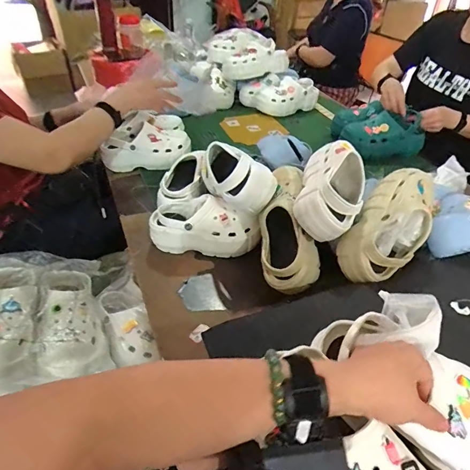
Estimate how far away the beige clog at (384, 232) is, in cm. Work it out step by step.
Endpoints: (429, 173), (352, 282)
True span ≈ 24.2 cm
Span in pixels = sqrt((429 - 352)^2 + (282 - 173)^2) = 133 px
Focal length ≈ 370 px
Depth = focal length * true span / span in pixels = 370 * 24.2 / 133 = 67.3 cm
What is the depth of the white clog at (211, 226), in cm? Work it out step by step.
Endpoints: (148, 220), (260, 229)
True span ≈ 24.5 cm
Span in pixels = sqrt((260 - 148)^2 + (229 - 220)^2) = 112 px
Depth = focal length * true span / span in pixels = 370 * 24.5 / 112 = 80.9 cm
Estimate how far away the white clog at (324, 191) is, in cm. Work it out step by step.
Endpoints: (346, 141), (316, 240)
True span ≈ 20.4 cm
Span in pixels = sqrt((346 - 316)^2 + (240 - 141)^2) = 103 px
Depth = focal length * true span / span in pixels = 370 * 20.4 / 103 = 73.3 cm
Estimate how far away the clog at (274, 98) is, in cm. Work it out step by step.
Endpoints: (238, 94), (318, 97)
True span ≈ 31.3 cm
Span in pixels = sqrt((318 - 238)^2 + (97 - 94)^2) = 80 px
Depth = focal length * true span / span in pixels = 370 * 31.3 / 80 = 144.8 cm
